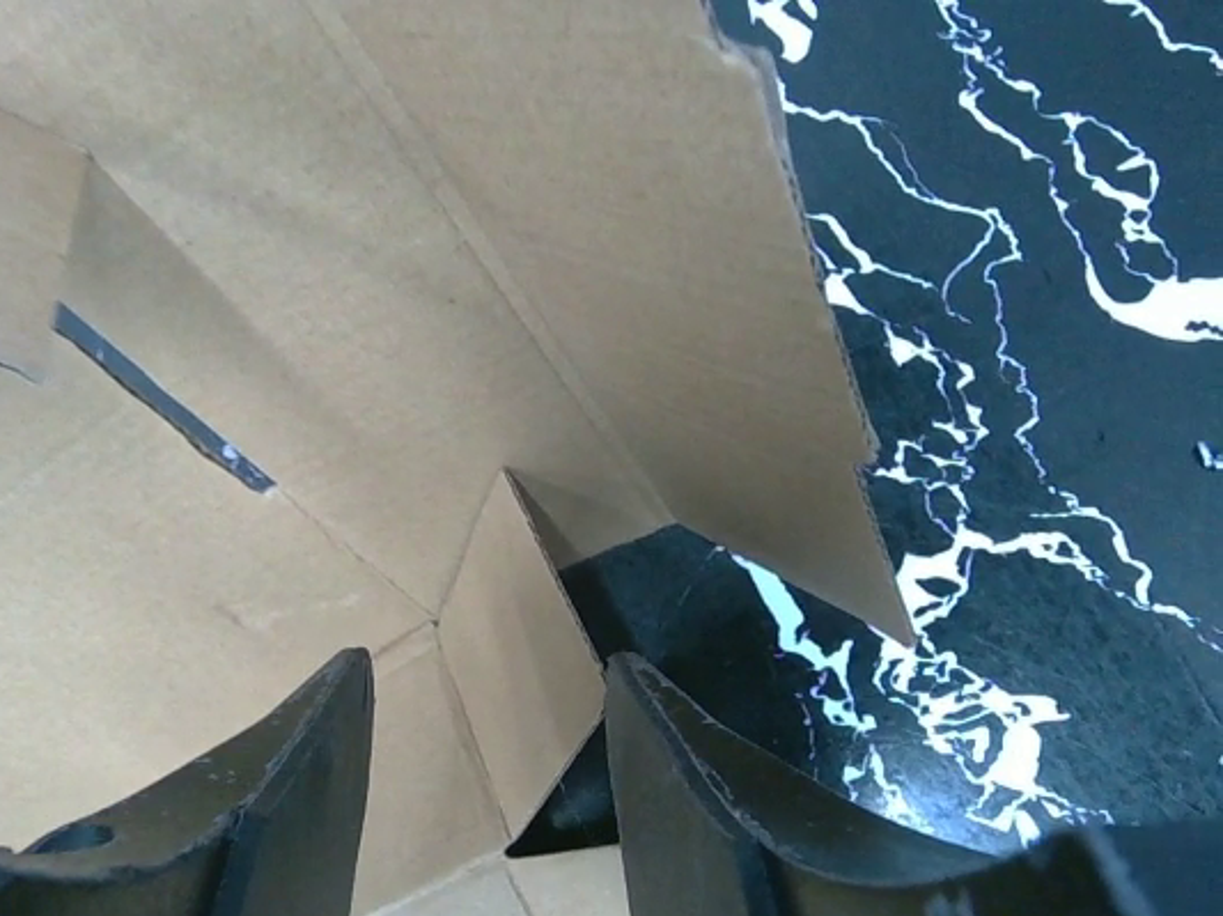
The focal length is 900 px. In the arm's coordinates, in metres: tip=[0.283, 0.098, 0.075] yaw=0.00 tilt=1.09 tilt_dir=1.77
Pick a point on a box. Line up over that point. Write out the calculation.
Box: at (439, 299)
Spot straight below the gripper: (547, 685)
Gap right in the picture ≈ -0.004 m
Gap up in the picture ≈ 0.065 m
Picture right, in the arm's axes = (cos(yaw), sin(yaw)) = (cos(0.00), sin(0.00)) = (1.000, 0.000)
Picture up, in the arm's axes = (-sin(yaw), cos(yaw)) = (0.000, 1.000)
Move = gap right × picture right + gap up × picture up = -0.004 × (1.000, 0.000) + 0.065 × (0.000, 1.000) = (-0.004, 0.065) m
Target = tip + move = (0.283, 0.098) + (-0.004, 0.065) = (0.279, 0.163) m
Distance to move = √((-0.004)² + 0.065²) = 0.065 m
Lined up already (within 0.02 m)? 0.065 ≥ 0.02, so no
